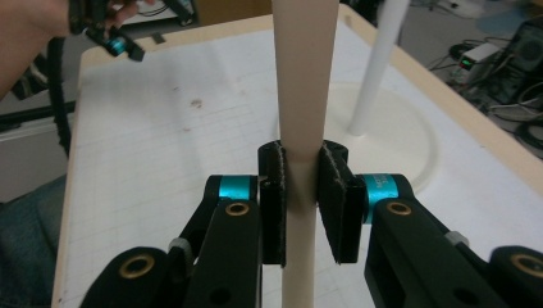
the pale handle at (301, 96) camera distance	8 centimeters
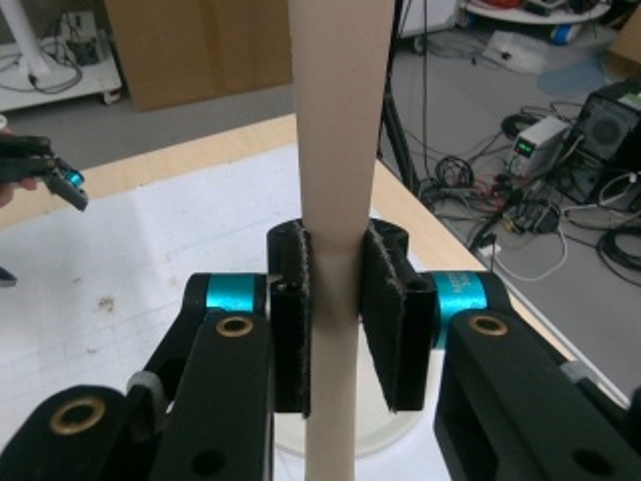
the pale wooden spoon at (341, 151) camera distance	8 centimeters
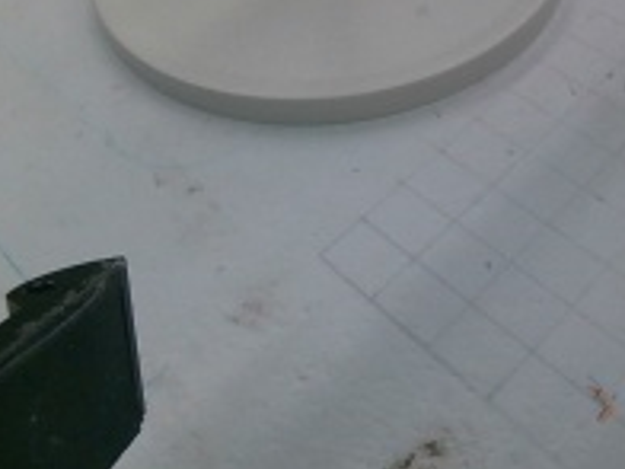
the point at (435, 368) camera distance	20 centimeters
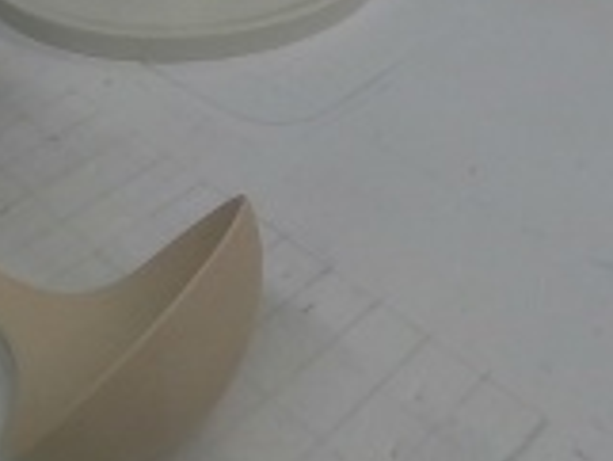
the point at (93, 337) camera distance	24 centimeters
